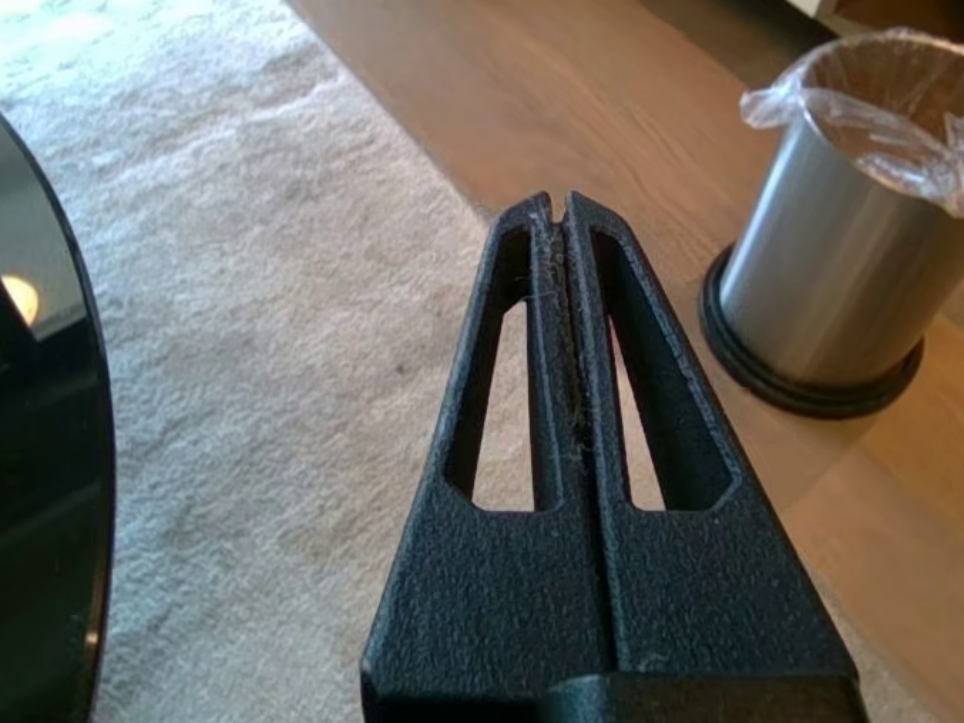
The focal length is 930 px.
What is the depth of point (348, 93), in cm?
117.1
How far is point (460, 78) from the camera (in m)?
1.205
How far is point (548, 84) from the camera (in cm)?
120.6
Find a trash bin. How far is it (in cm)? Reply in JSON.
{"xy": [840, 231], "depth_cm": 75.0}
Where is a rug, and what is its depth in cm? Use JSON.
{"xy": [278, 228], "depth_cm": 103.1}
